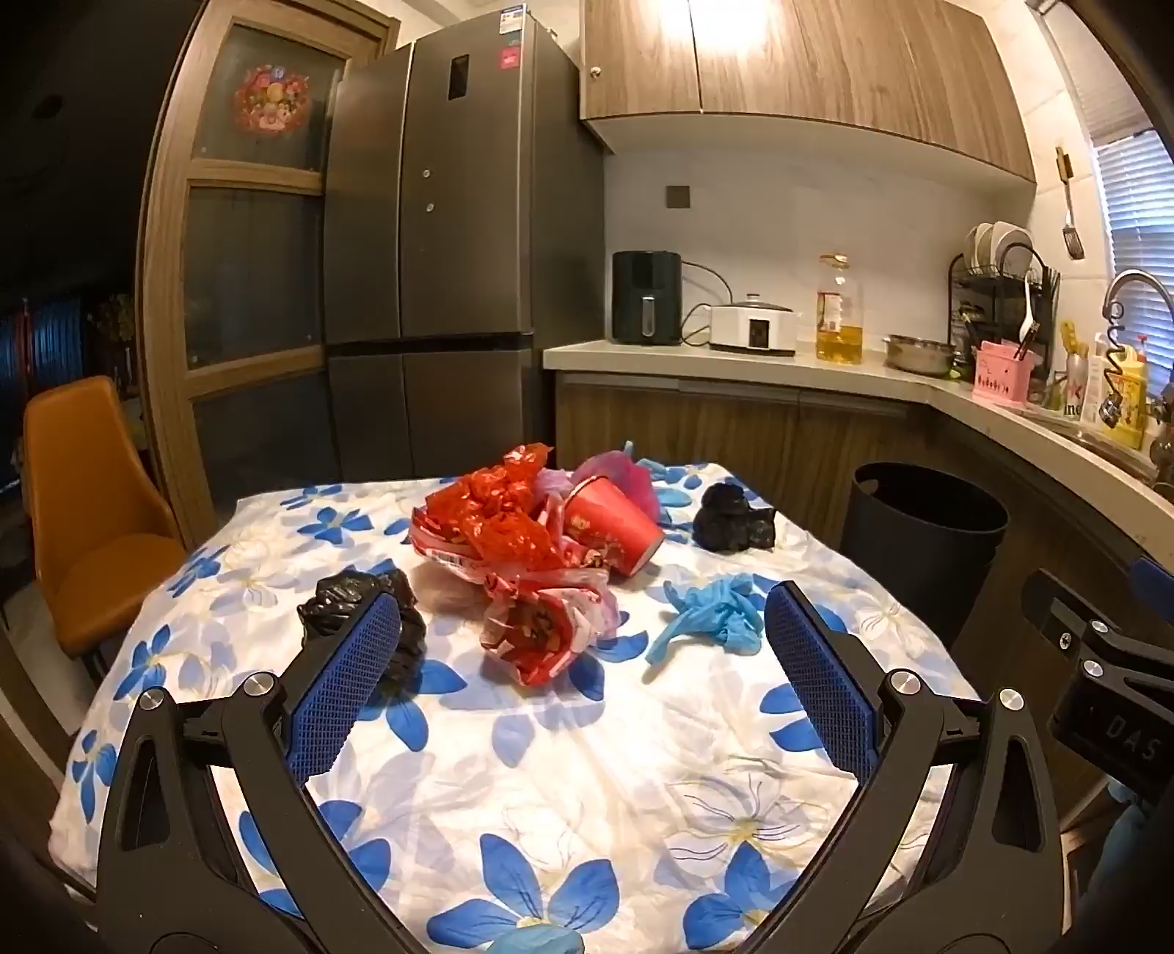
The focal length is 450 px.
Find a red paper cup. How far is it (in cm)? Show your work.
Position in the image: (601, 518)
Edge pixels: (571, 492), (648, 559)
Apparent size = sqrt((648 - 571)**2 + (559 - 492)**2) = 102 px
Real size ~ 8.9 cm
Distance from the camera = focal length * real size / apparent size = 450 * 8.9 / 102 = 39.3 cm
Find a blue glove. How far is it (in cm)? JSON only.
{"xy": [715, 610], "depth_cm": 31.7}
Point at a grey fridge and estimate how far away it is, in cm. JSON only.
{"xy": [462, 230], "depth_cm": 93.2}
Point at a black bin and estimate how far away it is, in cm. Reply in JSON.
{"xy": [923, 531], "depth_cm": 34.4}
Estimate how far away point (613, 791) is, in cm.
20.6
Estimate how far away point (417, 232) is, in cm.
97.0
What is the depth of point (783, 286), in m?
1.331
